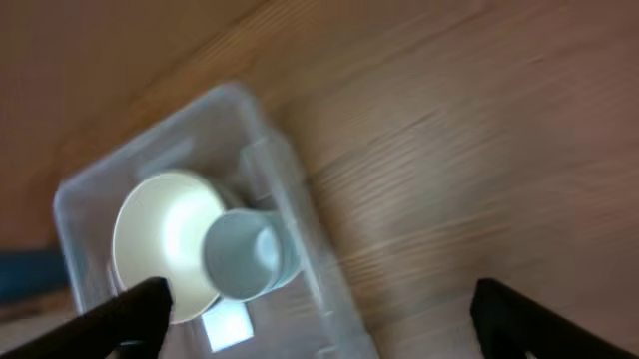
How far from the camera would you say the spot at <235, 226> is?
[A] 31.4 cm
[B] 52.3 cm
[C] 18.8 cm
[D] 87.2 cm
[A] 31.4 cm

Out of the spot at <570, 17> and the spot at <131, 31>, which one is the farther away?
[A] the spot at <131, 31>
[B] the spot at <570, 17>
[A] the spot at <131, 31>

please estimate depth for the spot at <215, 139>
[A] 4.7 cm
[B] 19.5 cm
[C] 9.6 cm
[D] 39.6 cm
[D] 39.6 cm

